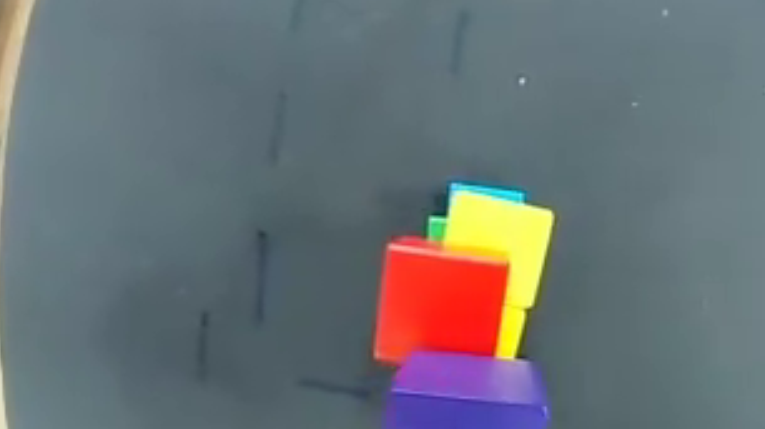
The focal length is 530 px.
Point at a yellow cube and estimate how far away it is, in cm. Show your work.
Position in the image: (485, 222)
Opposite edges: (444, 239), (542, 260)
Size in the image = √((542 - 444)² + (260 - 239)²) = 100 px
Physical size ≈ 3.0 cm
Distance from the camera = focal length · physical size / size in the image = 530 · 3.0 / 100 = 15.9 cm
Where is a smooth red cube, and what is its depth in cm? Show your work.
Position in the image: (440, 302)
Opposite edges: (379, 298), (503, 311)
Size in the image = √((503 - 379)² + (311 - 298)²) = 125 px
Physical size ≈ 3.0 cm
Distance from the camera = focal length · physical size / size in the image = 530 · 3.0 / 125 = 12.7 cm
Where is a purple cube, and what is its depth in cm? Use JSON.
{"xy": [467, 415], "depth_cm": 9.7}
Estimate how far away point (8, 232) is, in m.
0.26
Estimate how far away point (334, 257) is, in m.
0.25
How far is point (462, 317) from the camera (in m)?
0.13
